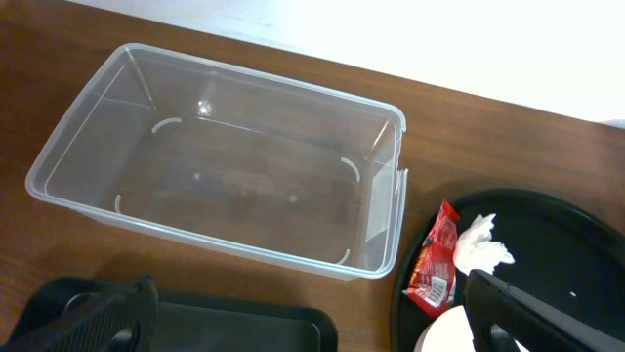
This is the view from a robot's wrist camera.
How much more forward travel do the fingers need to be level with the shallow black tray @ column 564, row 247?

~25.0 cm

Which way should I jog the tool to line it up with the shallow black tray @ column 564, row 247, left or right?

right

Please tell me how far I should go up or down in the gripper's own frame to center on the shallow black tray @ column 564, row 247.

down by 18.6 cm

